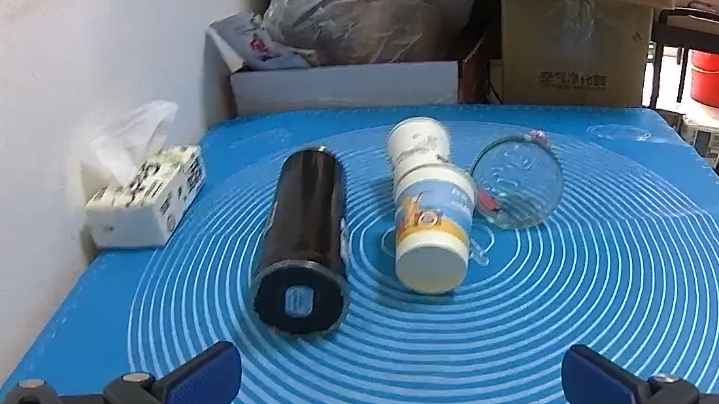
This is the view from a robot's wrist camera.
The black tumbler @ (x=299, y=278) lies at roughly 314 mm from the camera.
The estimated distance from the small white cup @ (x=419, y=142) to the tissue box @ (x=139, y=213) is 282 mm.
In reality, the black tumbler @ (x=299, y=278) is 61 mm wide.
